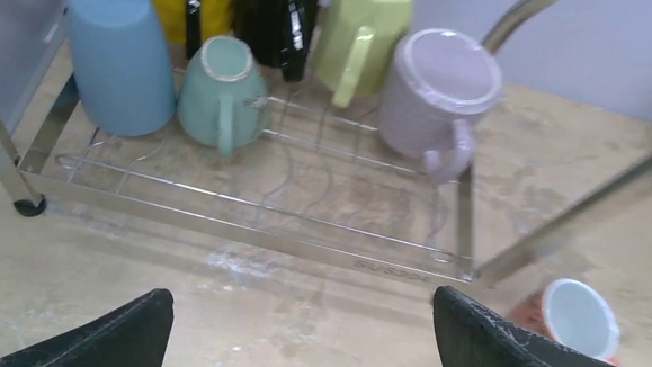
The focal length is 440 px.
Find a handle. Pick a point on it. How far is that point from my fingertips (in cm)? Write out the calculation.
Where the fingertips would meet: pixel (302, 297), depth: about 14.8 cm
Handle: pixel (364, 36), depth: about 38.4 cm
Ahead = object depth - fingertip depth = 38.4 - 14.8 = 23.6 cm
Right of the fingertips: about 4.1 cm
Down from the fingertips: about -18.9 cm
Distance = sqrt(ahead^2 + right^2 + down^2) = sqrt(23.6^2 + 4.1^2 + (-18.9)^2) = 30.5 cm
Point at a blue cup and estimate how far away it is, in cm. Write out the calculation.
Position in the image: (119, 51)
Edges: (74, 65), (165, 46)
Size in pixels = sqrt((165 - 74)^2 + (65 - 46)^2) = 93 px
True size: about 6.9 cm
Distance from the camera = focal length * true size / size in pixels = 440 * 6.9 / 93 = 32.6 cm
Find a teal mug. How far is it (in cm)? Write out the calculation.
Position in the image: (224, 113)
Edges: (199, 51), (242, 145)
Size in pixels = sqrt((242 - 199)^2 + (145 - 51)^2) = 103 px
True size: about 8.4 cm
Distance from the camera = focal length * true size / size in pixels = 440 * 8.4 / 103 = 35.9 cm
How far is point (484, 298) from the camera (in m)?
0.446
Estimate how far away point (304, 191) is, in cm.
45.0
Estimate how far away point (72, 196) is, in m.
0.359
